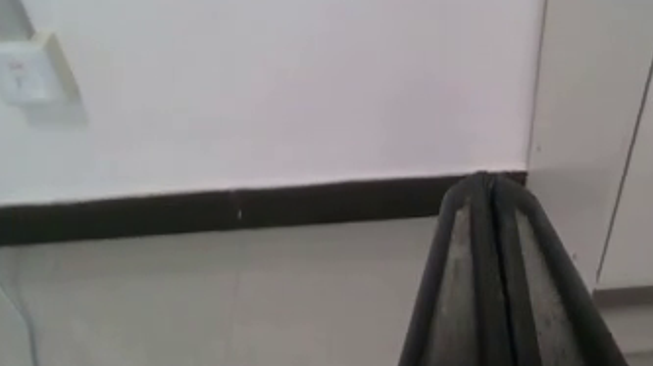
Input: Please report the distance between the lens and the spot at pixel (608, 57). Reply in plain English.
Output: The z-distance from the camera to the spot at pixel (608, 57) is 20.0 in.
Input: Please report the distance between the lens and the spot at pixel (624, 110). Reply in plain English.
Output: The z-distance from the camera to the spot at pixel (624, 110) is 19.0 in.
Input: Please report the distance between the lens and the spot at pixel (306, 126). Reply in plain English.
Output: The z-distance from the camera to the spot at pixel (306, 126) is 31.0 in.
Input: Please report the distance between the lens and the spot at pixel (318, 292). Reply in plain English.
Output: The z-distance from the camera to the spot at pixel (318, 292) is 31.4 in.
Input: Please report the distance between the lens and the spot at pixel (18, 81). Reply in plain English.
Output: The z-distance from the camera to the spot at pixel (18, 81) is 28.9 in.
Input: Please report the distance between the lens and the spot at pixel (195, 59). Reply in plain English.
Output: The z-distance from the camera to the spot at pixel (195, 59) is 29.1 in.
